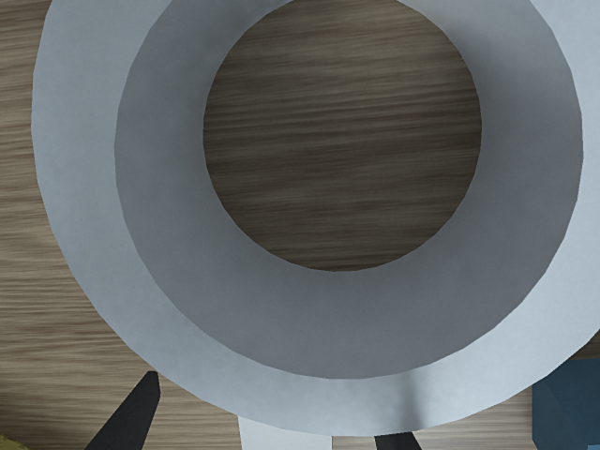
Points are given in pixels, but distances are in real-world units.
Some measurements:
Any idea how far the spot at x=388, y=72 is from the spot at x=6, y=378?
About 0.170 meters.
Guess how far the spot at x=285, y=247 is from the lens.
About 0.125 meters.
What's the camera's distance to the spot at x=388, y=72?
About 0.106 meters.
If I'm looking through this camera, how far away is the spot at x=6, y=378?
About 0.153 meters.
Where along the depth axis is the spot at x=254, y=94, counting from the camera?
About 0.111 meters.
